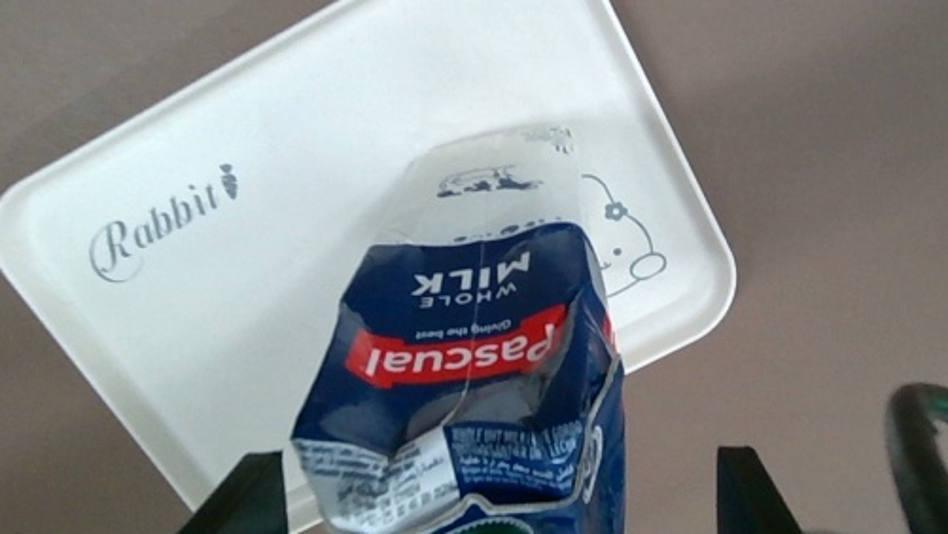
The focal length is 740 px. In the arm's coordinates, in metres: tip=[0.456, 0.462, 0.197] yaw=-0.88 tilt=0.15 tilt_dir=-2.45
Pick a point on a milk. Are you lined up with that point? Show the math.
Milk: at (477, 398)
Spot straight below the gripper: (501, 460)
Gap right in the image ≈ -0.005 m
Gap up in the image ≈ 0.016 m
Image right, in the arm's axes = (cos(yaw), sin(yaw)) = (cos(-0.88), sin(-0.88)) = (0.637, -0.771)
Image up, in the arm's axes = (-sin(yaw), cos(yaw)) = (0.771, 0.637)
Move = gap right * image right + gap up * image up = -0.005 * (0.637, -0.771) + 0.016 * (0.771, 0.637) = (0.009, 0.014) m
New position = tip + move = (0.456, 0.462) + (0.009, 0.014) = (0.465, 0.476) m
Distance to move = sqrt(0.009^2 + 0.014^2) = 0.017 m
Lined up (within 0.02 m)? 0.017 < 0.02, so yes
